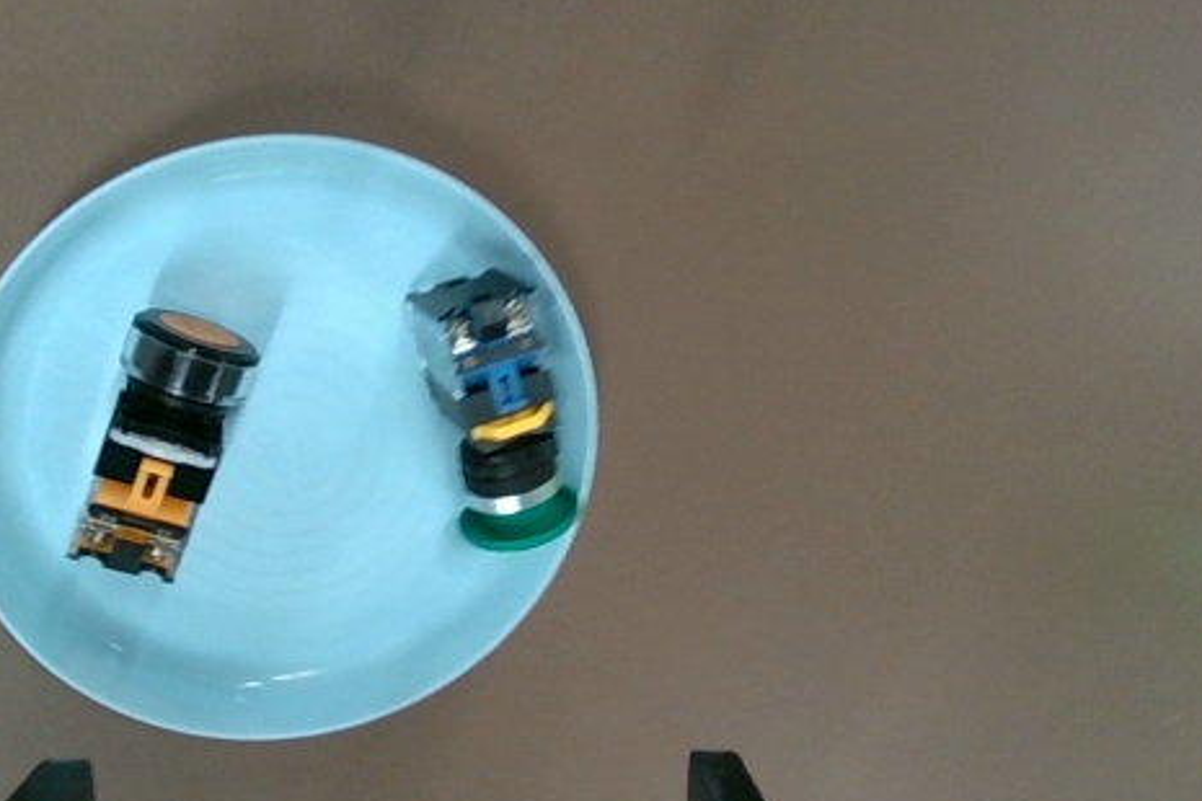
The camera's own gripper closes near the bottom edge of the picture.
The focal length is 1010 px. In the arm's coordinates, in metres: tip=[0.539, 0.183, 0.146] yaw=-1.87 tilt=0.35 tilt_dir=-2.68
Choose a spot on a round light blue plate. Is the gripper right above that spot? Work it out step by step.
Round light blue plate: pixel (329, 598)
Going straight down, the gripper lands at: (302, 441)
Offset right in the picture ≈ 0.004 m
Offset up in the picture ≈ -0.055 m
Picture right, in the arm's axes = (cos(yaw), sin(yaw)) = (cos(-1.87), sin(-1.87)) = (-0.295, -0.956)
Picture up, in the arm's axes = (-sin(yaw), cos(yaw)) = (0.956, -0.295)
Move = offset right × picture right + offset up × picture up = 0.004 × (-0.295, -0.956) + (-0.055) × (0.956, -0.295) = (-0.054, 0.012) m
Goal = tip + move = (0.539, 0.183) + (-0.054, 0.012) = (0.485, 0.195) m
Distance to move = √((-0.054)² + 0.012²) = 0.055 m
Lined up (within 0.02 m)? 0.055 ≥ 0.02, so no
